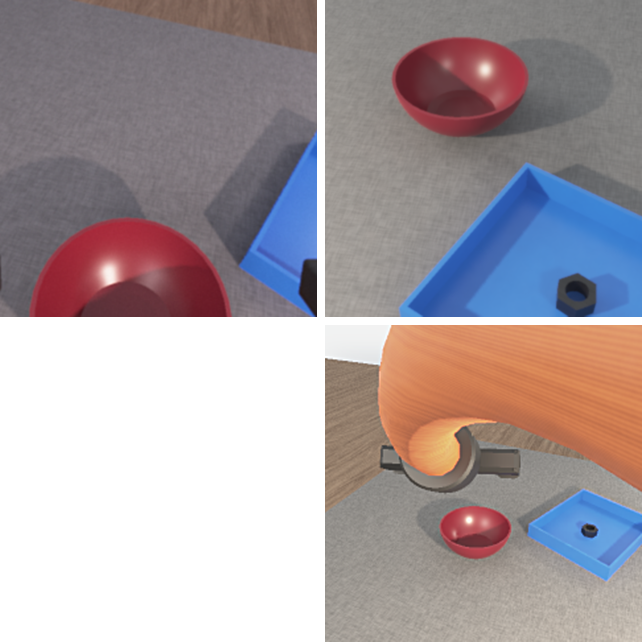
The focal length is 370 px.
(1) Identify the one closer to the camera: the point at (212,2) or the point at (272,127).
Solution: point at (272,127)
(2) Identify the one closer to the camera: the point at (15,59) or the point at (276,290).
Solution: point at (276,290)
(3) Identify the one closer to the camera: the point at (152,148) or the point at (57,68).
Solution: point at (152,148)
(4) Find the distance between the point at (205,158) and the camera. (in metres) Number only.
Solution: 0.382
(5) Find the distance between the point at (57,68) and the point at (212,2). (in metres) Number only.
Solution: 2.351
